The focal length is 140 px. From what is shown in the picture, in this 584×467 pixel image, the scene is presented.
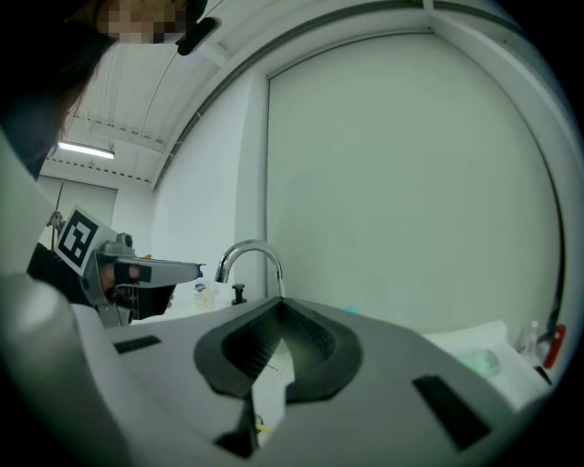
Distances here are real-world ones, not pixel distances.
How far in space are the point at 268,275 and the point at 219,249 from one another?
245 millimetres

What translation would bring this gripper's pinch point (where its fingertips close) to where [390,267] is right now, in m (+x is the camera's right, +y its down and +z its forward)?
(0.335, 0.061, 0.268)

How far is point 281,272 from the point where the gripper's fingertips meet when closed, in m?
0.191

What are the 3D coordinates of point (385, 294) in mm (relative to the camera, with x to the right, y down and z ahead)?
(319, 202, 372)

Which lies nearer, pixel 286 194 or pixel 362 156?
pixel 362 156

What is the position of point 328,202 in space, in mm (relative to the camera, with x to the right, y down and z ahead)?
(156, -113, 502)

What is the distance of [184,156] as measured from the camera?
121.3 cm

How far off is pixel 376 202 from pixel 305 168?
0.324m

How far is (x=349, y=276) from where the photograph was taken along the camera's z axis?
17.32 inches

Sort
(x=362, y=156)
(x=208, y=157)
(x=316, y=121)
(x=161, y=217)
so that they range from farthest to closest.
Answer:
(x=161, y=217), (x=208, y=157), (x=316, y=121), (x=362, y=156)

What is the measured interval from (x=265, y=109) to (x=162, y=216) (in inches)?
66.66

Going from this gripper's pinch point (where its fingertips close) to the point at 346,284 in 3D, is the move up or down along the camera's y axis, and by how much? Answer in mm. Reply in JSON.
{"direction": "down", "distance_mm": 128}

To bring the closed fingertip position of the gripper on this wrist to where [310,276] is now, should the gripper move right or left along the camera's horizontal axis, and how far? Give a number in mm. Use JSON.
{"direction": "right", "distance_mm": 96}

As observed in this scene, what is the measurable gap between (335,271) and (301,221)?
233 mm

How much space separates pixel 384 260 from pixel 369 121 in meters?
0.548

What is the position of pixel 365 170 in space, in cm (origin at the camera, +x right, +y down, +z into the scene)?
(28.3, -22.5, 43.8)

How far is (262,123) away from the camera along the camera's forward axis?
73.4cm

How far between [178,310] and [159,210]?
6.631 feet

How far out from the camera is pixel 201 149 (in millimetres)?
920

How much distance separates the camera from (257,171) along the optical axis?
2.176 ft

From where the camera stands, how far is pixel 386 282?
1.232ft

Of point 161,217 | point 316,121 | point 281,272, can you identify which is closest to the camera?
point 281,272

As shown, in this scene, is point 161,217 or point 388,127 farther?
point 161,217

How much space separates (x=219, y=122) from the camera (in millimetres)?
822

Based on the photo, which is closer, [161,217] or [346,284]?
[346,284]

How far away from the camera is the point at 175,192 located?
3.753 ft

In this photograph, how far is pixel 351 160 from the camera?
18.33 inches
